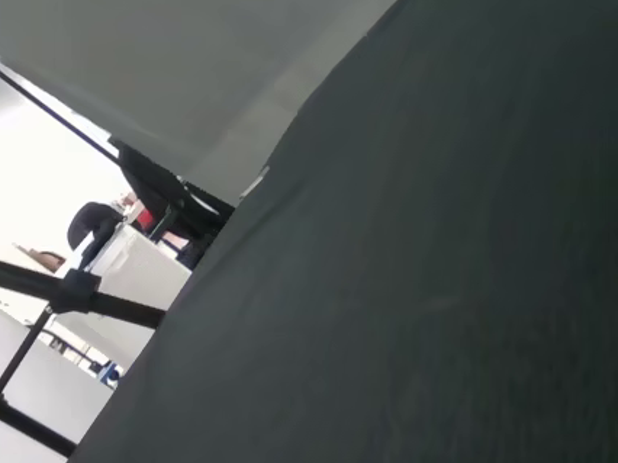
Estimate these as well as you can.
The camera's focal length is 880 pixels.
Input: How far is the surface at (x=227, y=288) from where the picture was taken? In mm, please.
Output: Roughly 580 mm
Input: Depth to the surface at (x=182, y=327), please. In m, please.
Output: Roughly 0.630 m
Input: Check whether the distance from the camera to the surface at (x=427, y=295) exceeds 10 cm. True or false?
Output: True
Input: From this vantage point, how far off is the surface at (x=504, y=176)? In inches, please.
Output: Roughly 10.9 in
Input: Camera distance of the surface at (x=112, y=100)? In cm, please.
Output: Roughly 188.0 cm
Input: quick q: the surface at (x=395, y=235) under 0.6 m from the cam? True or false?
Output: True
